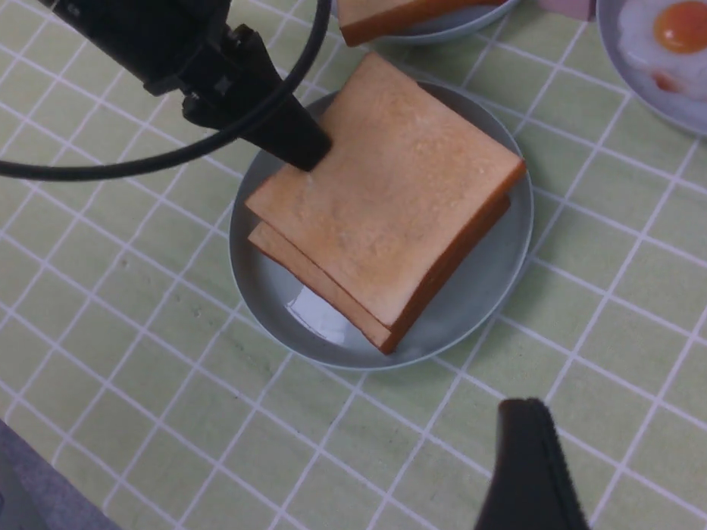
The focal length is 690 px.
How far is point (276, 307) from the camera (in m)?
0.42
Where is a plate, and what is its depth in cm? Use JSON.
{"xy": [296, 316], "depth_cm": 41.9}
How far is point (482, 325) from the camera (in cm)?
39.4
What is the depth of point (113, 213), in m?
0.48
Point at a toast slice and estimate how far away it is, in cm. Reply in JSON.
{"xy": [373, 214], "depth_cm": 39.2}
